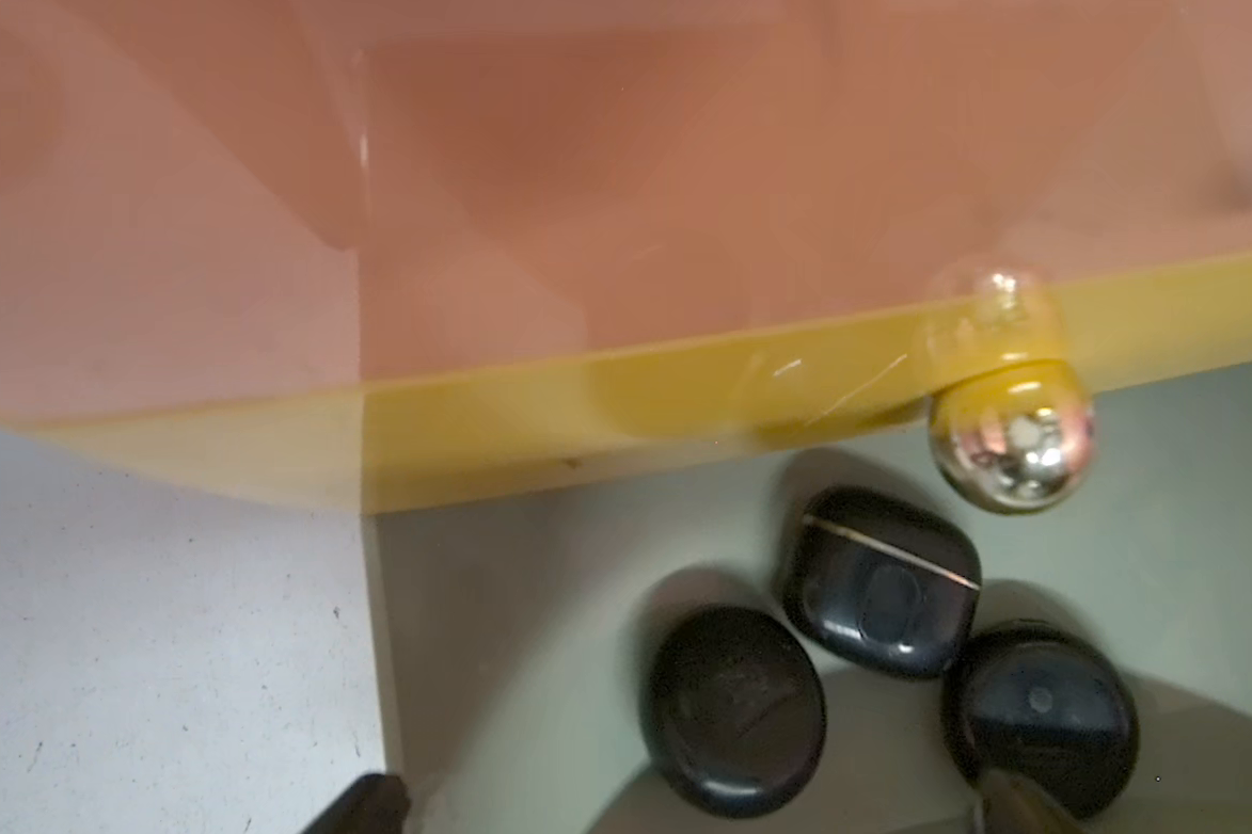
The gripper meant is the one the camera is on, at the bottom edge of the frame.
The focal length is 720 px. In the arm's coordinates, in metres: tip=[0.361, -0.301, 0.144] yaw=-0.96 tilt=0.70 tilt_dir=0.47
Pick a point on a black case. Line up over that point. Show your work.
Black case: at (887, 573)
Going straight down, the gripper lands at: (643, 698)
Gap right in the picture ≈ 0.067 m
Gap up in the picture ≈ 0.031 m
Picture right, in the arm's axes = (cos(yaw), sin(yaw)) = (cos(-0.96), sin(-0.96)) = (0.574, -0.819)
Picture up, in the arm's axes = (-sin(yaw), cos(yaw)) = (0.819, 0.574)
Move = gap right × picture right + gap up × picture up = 0.067 × (0.574, -0.819) + 0.031 × (0.819, 0.574) = (0.064, -0.037) m
New position = tip + move = (0.361, -0.301) + (0.064, -0.037) = (0.425, -0.338) m
Distance to move = √(0.064² + (-0.037)²) = 0.074 m
Already lined up (within 0.02 m)? 0.074 ≥ 0.02, so no
